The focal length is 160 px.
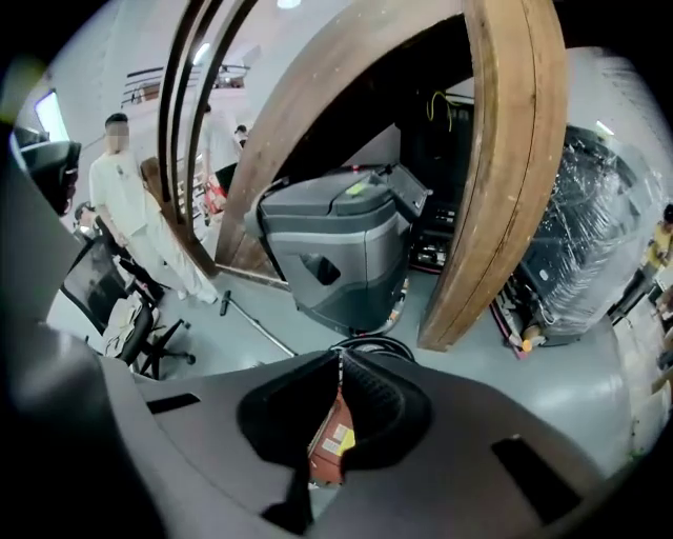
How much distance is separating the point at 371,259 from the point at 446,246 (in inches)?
31.97

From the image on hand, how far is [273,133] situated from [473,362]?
1345 mm

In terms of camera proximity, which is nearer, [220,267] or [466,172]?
[466,172]

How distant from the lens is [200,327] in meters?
1.04

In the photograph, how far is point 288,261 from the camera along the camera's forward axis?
2.060 feet

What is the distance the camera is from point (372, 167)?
55.7 cm

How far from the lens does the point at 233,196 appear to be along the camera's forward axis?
716mm

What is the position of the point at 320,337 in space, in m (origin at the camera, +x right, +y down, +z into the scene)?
(-0.120, 0.396, 0.887)

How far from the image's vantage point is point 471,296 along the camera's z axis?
39.5 cm

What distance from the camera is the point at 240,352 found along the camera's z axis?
0.87 metres

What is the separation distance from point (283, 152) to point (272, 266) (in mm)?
739

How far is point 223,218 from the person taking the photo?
34.68 inches

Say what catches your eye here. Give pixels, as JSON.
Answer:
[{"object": "vacuum cleaner", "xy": [331, 439]}]

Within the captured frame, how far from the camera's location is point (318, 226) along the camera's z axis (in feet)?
1.39

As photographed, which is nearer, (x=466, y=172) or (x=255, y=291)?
(x=466, y=172)

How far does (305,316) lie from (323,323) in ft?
0.51

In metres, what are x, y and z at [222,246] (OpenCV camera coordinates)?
(-0.996, -0.194, 1.153)

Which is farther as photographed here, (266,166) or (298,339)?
(298,339)
